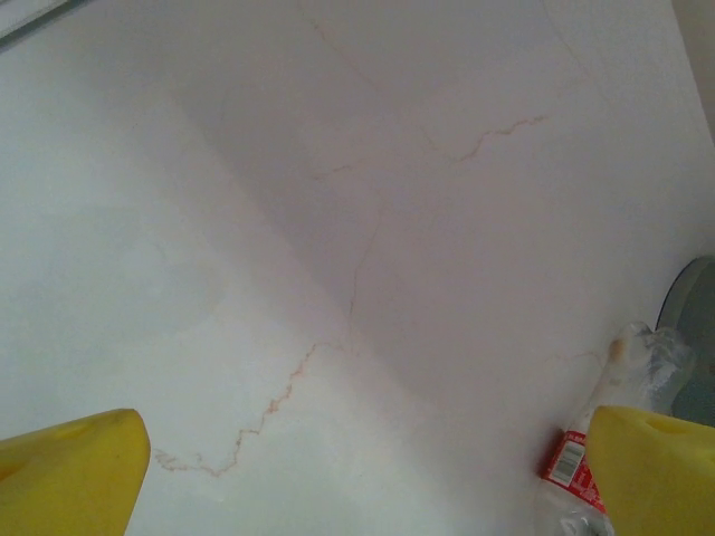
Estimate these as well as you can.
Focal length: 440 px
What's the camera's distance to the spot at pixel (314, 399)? 25 centimetres
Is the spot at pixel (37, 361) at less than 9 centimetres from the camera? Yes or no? no
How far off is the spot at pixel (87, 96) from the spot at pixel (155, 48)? 4 centimetres
